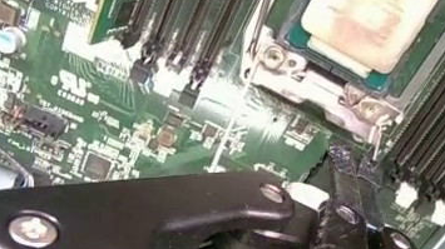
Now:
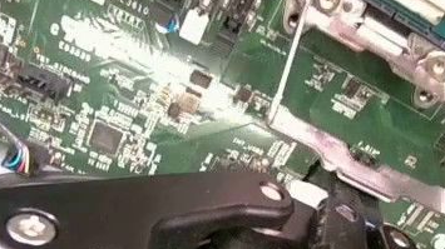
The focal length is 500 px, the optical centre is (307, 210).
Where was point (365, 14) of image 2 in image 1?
[307, 69]
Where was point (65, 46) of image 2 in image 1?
[63, 94]
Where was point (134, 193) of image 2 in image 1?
on the gripper
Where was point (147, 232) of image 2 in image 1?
on the gripper
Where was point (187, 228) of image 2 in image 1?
on the gripper
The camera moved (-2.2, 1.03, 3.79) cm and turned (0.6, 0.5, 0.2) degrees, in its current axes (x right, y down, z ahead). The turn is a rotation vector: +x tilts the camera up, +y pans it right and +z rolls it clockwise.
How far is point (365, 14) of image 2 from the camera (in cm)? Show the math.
Same point in image 1: (307, 69)
Lens distortion: small
Without the rotation = (307, 69) rotated by (-0.6, -0.5, -0.2) degrees = (302, 75)
Parallax in x = 302 - 365 = -63 px
Pixels from centre = 302 - 307 = -5 px
Depth = (focal length * move right - pixels from centre * move ahead) / parallax = (500 * (-2.2) - (-5) * 3.79) / (-63) = (-1100 - (-18.95)) / (-63) = -1081.05 / (-63) = 17.2 cm
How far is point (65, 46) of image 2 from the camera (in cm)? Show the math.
Same point in image 1: (63, 94)
Lens distortion: small
Without the rotation = (63, 94) rotated by (-0.6, -0.5, -0.2) degrees = (58, 100)
Parallax in y = 100 - 46 = 54 px
Pixels from centre = 100 - 210 = -110 px
Depth = (focal length * move down - pixels from centre * move ahead) / parallax = (500 * 1.03 - (-110) * 3.79) / 54 = (515 - (-416.9)) / 54 = 931.9 / 54 = 17.3 cm
